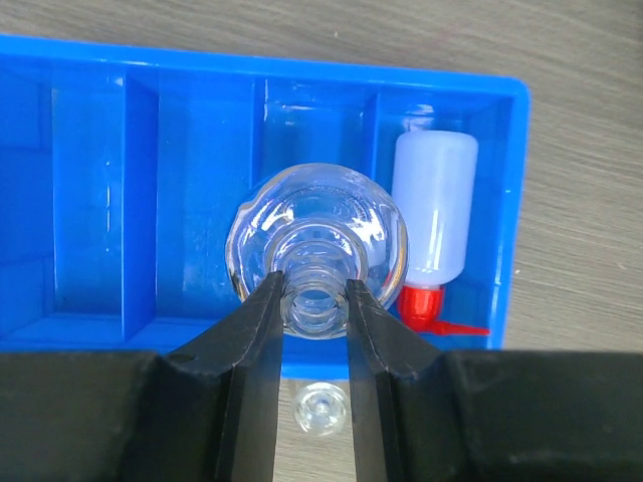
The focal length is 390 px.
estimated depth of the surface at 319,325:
133 mm
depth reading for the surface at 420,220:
279 mm
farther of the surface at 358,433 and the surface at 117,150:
The surface at 117,150
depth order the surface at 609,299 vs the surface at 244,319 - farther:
The surface at 609,299
